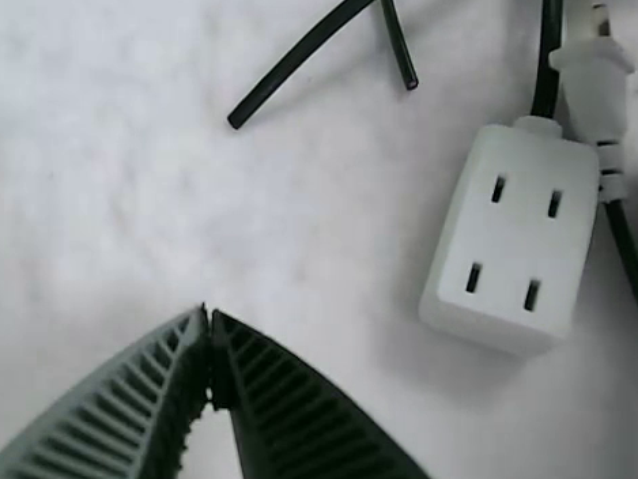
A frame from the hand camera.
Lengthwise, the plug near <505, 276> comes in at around 0.05 m.
